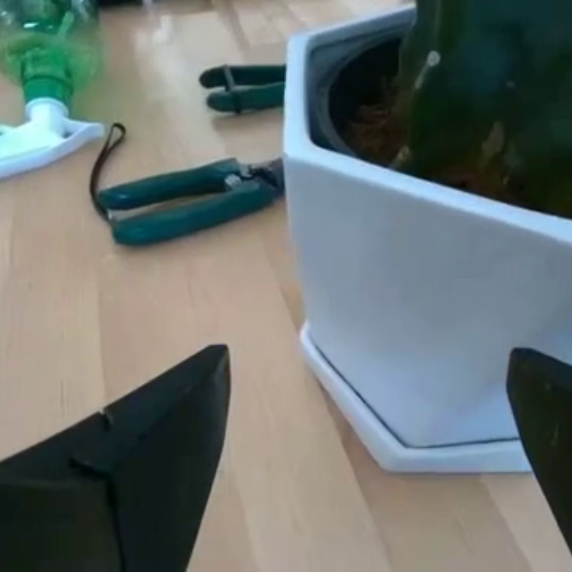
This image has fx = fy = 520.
> Suppose the tall cactus were placed in the dark green handle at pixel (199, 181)'s spot. Would it appear larger in the camera image than it does now?
[A] yes
[B] no
[B] no
> If this picture were rotated 180 degrees, would the tall cactus end up to the left or right of the dark green handle?
[A] right
[B] left
[B] left
> Pulling the tall cactus toward the side edge of the photo it's farthest from: right or left?
[A] left
[B] right
[A] left
> If the camera may only move in a straight line, which of the dark green handle or the tall cactus is the longer trip to bump?
[A] the tall cactus
[B] the dark green handle
[B] the dark green handle
